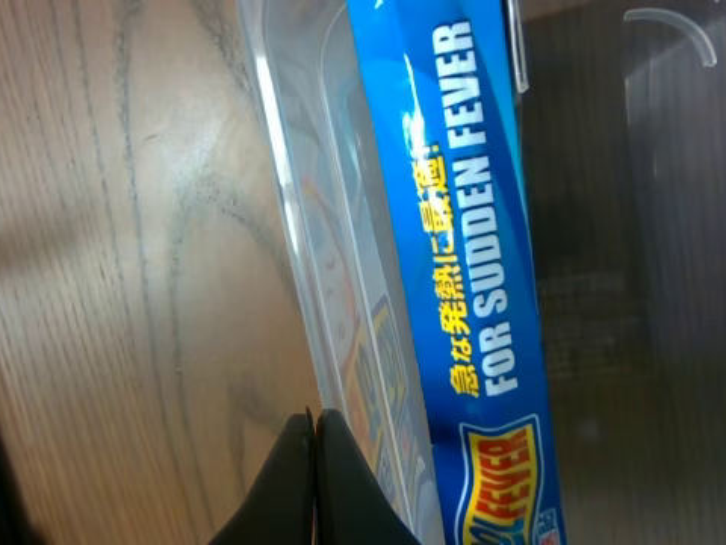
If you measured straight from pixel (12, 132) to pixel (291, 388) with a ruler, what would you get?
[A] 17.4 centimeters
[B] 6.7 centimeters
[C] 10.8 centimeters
[A]
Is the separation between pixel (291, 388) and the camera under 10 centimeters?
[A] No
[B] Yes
[A]
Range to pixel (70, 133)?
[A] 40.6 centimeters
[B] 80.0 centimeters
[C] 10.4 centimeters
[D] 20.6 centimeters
[D]
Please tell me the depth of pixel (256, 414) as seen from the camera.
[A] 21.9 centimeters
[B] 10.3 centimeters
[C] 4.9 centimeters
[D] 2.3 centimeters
[A]
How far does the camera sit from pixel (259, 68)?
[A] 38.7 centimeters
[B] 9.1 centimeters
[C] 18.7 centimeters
[C]
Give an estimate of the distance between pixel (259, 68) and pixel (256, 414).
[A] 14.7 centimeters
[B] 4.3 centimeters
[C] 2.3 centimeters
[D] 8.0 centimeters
[A]
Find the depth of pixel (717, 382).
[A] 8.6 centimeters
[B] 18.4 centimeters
[B]
